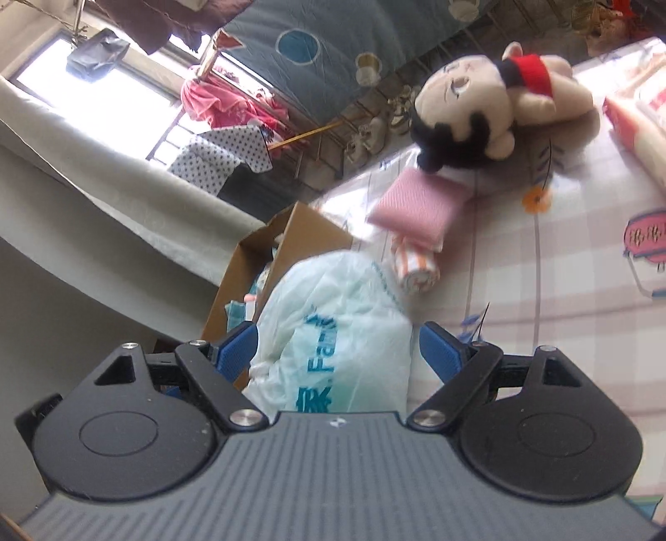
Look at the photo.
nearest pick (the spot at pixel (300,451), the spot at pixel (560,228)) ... the spot at pixel (300,451)
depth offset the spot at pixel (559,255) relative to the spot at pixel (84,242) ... -0.543 m
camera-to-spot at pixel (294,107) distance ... 1.711 m
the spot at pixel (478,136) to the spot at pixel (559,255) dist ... 0.145 m
